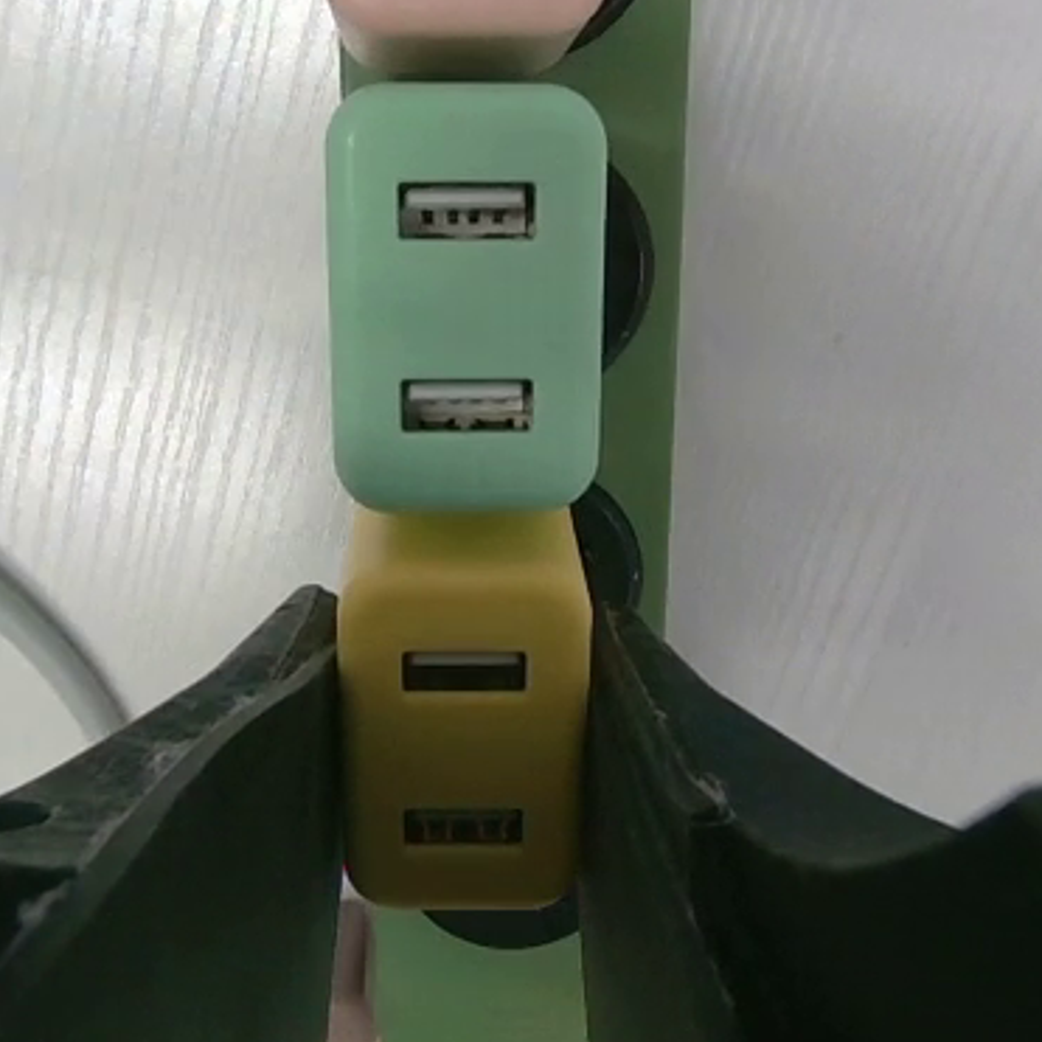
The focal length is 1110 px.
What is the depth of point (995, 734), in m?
0.210
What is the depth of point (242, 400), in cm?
18.7
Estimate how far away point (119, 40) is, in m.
0.168
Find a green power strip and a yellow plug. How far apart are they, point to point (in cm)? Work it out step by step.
Green power strip: at (473, 1015), depth ≈ 18.3 cm
Yellow plug: at (467, 616), depth ≈ 10.8 cm
Offset across the image ≈ 7.6 cm
Depth offset = 18.3 - 10.8 = 7.5 cm
Total distance = √(offset across the image² + depth offset²) = √(7.6² + 7.5²) = 10.7 cm
